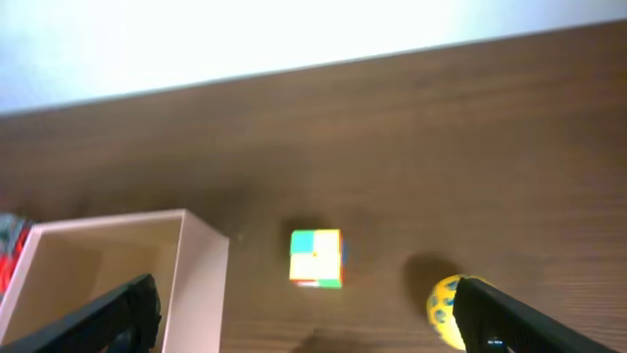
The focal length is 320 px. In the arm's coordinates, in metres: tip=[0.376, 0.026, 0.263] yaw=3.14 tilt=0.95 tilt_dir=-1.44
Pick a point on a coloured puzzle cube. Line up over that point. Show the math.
Coloured puzzle cube: pixel (316, 244)
Going straight down, the gripper lands at: (359, 335)
Error right in the picture ≈ -0.035 m
Error up in the picture ≈ 0.083 m
Picture right, in the arm's axes = (cos(yaw), sin(yaw)) = (cos(3.14), sin(3.14)) = (-1.000, 0.002)
Picture up, in the arm's axes = (-sin(yaw), cos(yaw)) = (-0.002, -1.000)
Move = error right × picture right + error up × picture up = -0.035 × (-1.000, 0.002) + 0.083 × (-0.002, -1.000) = (0.035, -0.083) m
Target = tip + move = (0.376, 0.026) + (0.035, -0.083) = (0.411, -0.057) m
Length of the move = √(0.035² + (-0.083)²) = 0.090 m
Already lined up (within 0.02 m)? 0.090 ≥ 0.02, so no
